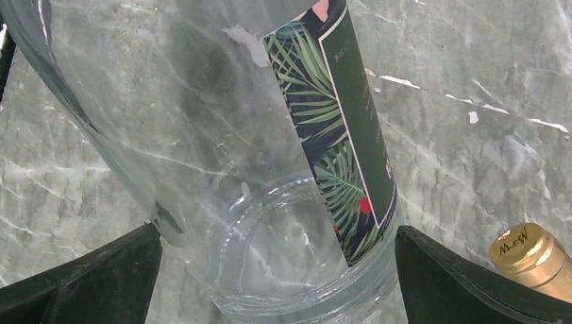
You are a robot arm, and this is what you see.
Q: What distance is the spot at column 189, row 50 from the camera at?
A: Roughly 22.4 centimetres
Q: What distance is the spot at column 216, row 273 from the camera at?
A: Roughly 21.9 centimetres
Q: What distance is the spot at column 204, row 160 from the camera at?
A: Roughly 22.2 centimetres
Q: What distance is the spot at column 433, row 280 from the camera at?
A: Roughly 10.2 centimetres
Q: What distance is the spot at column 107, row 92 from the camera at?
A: Roughly 21.7 centimetres
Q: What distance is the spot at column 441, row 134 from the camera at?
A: Roughly 24.0 centimetres
